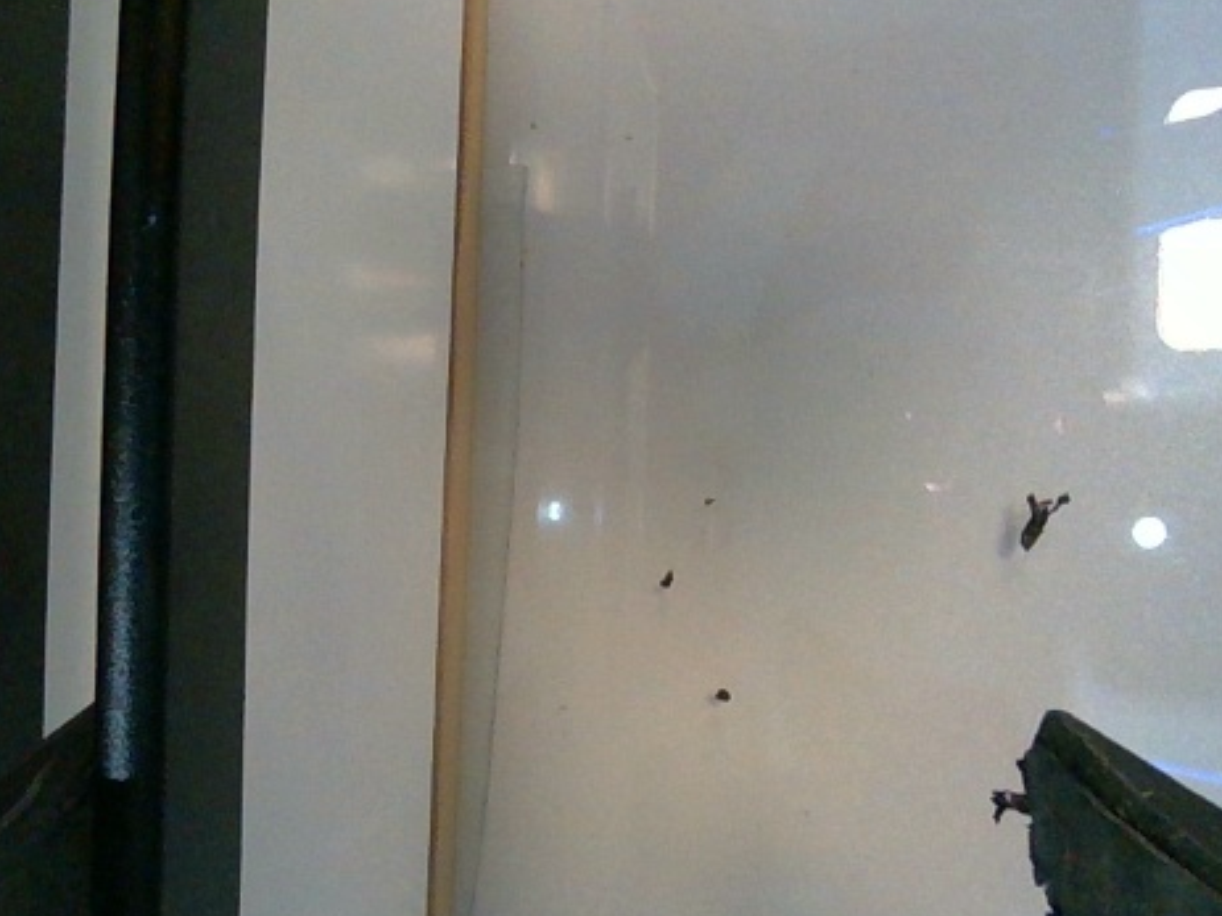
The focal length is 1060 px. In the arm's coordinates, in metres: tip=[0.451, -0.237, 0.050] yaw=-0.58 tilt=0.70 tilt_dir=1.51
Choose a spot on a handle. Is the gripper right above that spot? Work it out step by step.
Handle: at (159, 399)
Spot straight below the gripper: (762, 663)
Gap right in the picture: about -0.024 m
Gap up in the picture: about 0.029 m
Picture right, in the arm's axes = (cos(yaw), sin(yaw)) = (cos(-0.58), sin(-0.58)) = (0.836, -0.548)
Picture up, in the arm's axes = (-sin(yaw), cos(yaw)) = (0.548, 0.836)
Move = gap right * picture right + gap up * picture up = -0.024 * (0.836, -0.548) + 0.029 * (0.548, 0.836) = (-0.004, 0.037) m
New position = tip + move = (0.451, -0.237) + (-0.004, 0.037) = (0.447, -0.200) m
Distance to move = sqrt((-0.004)^2 + 0.037^2) = 0.037 m
Lined up (within 0.02 m)? 0.037 >= 0.02, so no
